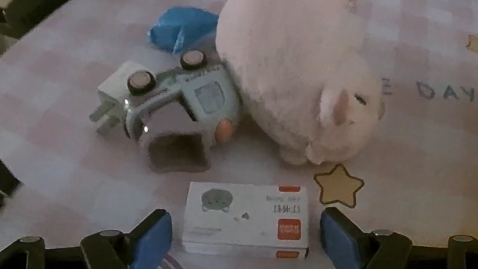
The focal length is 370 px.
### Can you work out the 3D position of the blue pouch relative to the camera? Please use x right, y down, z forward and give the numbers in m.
(-0.044, -0.067, 0.237)

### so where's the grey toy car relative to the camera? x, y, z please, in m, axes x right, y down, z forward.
(-0.031, -0.009, 0.172)

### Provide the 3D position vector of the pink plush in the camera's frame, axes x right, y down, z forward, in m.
(0.021, -0.022, 0.164)

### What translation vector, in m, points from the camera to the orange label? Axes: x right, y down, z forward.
(0.018, 0.044, 0.151)

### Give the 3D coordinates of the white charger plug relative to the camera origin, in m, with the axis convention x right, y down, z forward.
(-0.074, -0.019, 0.193)

